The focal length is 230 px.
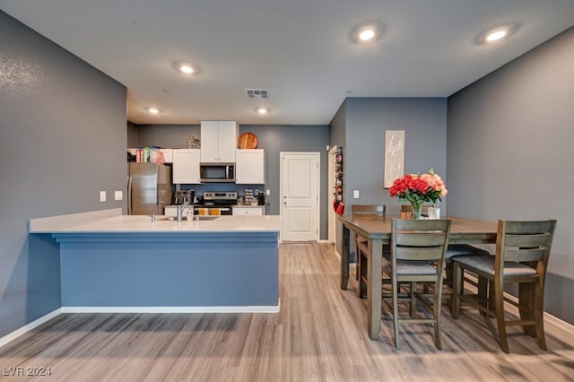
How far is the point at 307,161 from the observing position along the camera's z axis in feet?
16.9

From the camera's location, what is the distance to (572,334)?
1.96 m

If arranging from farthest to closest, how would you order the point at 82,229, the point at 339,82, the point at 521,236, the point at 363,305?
the point at 339,82, the point at 363,305, the point at 82,229, the point at 521,236

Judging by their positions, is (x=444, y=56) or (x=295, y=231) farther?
(x=295, y=231)

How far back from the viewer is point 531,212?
2330 mm

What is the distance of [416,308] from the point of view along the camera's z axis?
95.9 inches

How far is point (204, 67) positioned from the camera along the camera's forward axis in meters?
2.62

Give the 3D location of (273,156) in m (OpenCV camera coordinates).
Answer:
(-0.30, -0.75, 5.11)

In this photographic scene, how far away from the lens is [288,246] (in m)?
4.92

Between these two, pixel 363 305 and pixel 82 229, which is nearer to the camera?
pixel 82 229

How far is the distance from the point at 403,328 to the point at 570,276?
148 centimetres

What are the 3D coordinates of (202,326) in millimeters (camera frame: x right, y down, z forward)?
(-762, 1222, 2104)

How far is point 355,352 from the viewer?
1783 millimetres

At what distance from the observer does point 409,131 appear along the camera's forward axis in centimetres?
354

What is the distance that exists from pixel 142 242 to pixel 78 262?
67cm

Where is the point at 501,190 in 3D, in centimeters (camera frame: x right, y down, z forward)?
(243, -1, 264)

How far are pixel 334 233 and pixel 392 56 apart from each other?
11.0ft

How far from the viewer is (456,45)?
2.23 metres

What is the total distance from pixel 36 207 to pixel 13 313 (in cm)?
88

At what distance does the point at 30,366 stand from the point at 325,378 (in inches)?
80.9

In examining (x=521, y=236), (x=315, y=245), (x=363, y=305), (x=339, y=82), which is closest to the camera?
(x=521, y=236)

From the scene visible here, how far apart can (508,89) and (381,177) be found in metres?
1.68

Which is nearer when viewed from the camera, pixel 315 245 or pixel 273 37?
pixel 273 37
